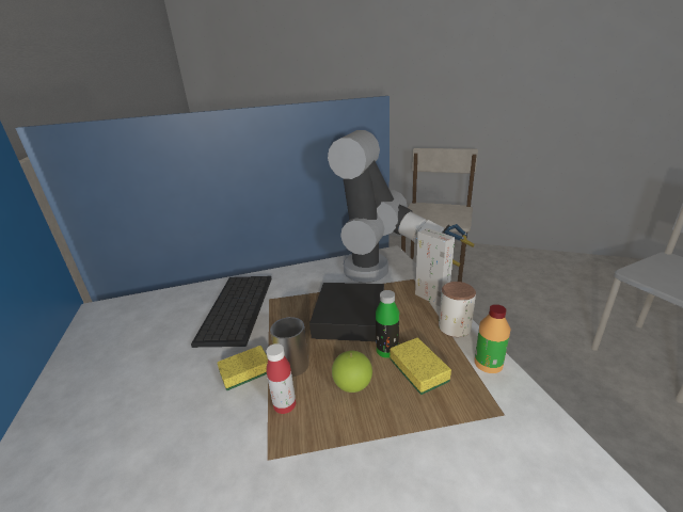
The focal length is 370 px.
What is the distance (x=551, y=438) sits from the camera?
614 mm

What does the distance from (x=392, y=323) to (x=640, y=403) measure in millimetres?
1573

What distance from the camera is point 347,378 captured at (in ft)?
2.249

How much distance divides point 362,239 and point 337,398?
45.3cm

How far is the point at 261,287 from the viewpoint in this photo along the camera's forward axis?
105.5 cm

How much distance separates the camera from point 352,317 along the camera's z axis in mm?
860

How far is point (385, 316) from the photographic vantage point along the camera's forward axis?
29.65 inches

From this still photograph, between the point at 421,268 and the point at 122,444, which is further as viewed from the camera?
the point at 421,268

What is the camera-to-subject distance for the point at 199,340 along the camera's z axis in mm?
866

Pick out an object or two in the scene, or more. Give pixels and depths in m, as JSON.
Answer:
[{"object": "box", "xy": [433, 264], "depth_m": 0.919}, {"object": "sponge", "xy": [419, 365], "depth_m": 0.733}, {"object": "mug", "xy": [291, 345], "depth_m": 0.730}, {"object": "bottle", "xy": [280, 380], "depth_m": 0.649}]

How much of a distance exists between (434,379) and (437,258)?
0.309m

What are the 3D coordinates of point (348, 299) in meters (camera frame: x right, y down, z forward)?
(0.017, 0.108, 0.927)

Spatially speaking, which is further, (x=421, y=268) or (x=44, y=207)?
(x=44, y=207)

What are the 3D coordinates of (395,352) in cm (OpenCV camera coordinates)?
(11.2, 20.1, 76.8)

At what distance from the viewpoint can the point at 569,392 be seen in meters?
1.699

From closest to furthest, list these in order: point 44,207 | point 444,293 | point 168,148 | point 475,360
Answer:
point 475,360 → point 444,293 → point 168,148 → point 44,207

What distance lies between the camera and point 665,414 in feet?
5.150

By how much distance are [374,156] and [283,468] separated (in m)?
0.737
